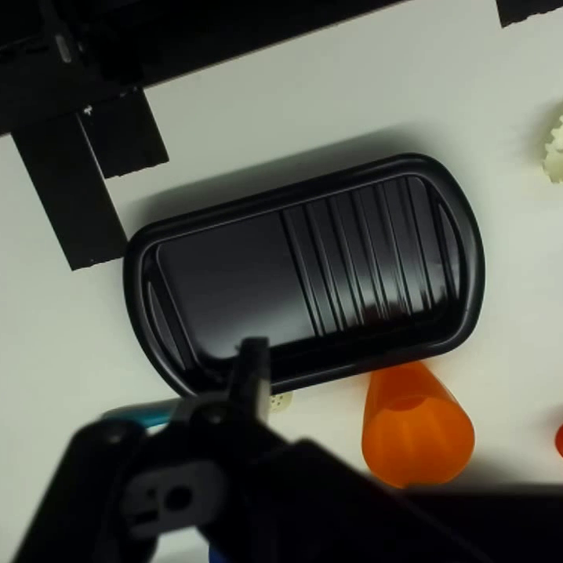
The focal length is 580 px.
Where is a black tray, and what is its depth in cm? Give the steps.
Position in the image: (330, 265)
Opposite edges: (134, 330), (479, 238)
Size in the image = sqrt((479 - 134)^2 + (330 - 238)^2) = 357 px
Physical size: about 25.6 cm
Distance from the camera = focal length * physical size / size in the image = 580 * 25.6 / 357 = 41.6 cm
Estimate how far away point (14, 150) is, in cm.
40.3
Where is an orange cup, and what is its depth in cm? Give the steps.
Position in the image: (418, 441)
Opposite edges: (411, 363), (422, 483)
Size in the image = sqrt((422 - 411)^2 + (483 - 363)^2) = 121 px
Physical size: about 8.6 cm
Distance from the camera = focal length * physical size / size in the image = 580 * 8.6 / 121 = 41.2 cm
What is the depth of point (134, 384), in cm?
47.2
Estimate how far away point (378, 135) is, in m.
0.40
